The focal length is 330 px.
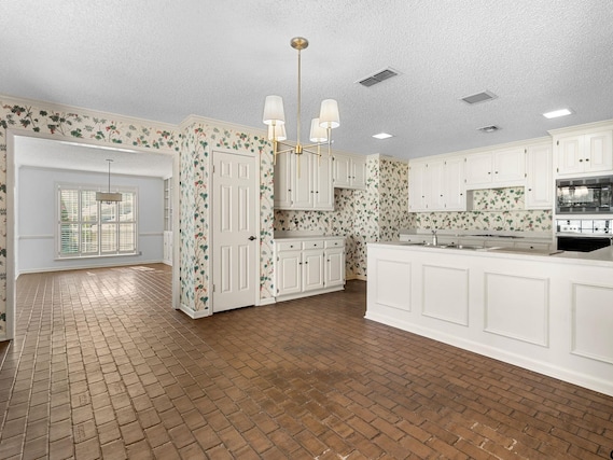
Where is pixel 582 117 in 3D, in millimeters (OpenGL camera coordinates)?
(3393, 1377, -3942)

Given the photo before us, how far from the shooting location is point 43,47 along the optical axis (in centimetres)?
251

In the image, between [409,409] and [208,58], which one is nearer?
[409,409]

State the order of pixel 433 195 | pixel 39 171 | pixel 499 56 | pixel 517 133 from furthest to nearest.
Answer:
pixel 39 171 → pixel 433 195 → pixel 517 133 → pixel 499 56

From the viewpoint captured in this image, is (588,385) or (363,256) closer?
(588,385)

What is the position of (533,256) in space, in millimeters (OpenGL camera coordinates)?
(1869, -222, -2648)

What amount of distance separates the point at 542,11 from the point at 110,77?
3335 millimetres

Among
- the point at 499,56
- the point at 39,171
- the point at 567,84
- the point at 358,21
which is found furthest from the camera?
the point at 39,171

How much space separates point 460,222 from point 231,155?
14.9 feet

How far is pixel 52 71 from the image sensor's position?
290cm

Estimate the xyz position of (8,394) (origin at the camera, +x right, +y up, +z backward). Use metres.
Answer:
(-2.10, -1.16, -2.41)

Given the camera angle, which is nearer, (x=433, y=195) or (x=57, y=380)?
(x=57, y=380)

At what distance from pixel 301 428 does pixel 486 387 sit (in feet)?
4.66

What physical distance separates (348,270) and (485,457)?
5156 millimetres

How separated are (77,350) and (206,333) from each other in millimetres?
1156

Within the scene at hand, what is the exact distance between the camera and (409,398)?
2263 millimetres

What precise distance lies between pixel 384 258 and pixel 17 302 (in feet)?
17.6

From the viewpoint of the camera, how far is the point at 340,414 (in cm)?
209

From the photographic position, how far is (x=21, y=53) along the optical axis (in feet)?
8.54

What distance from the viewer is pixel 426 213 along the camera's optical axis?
696 cm

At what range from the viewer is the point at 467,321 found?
309 centimetres

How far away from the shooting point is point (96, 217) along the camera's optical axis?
875 cm

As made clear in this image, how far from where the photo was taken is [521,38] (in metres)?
2.27
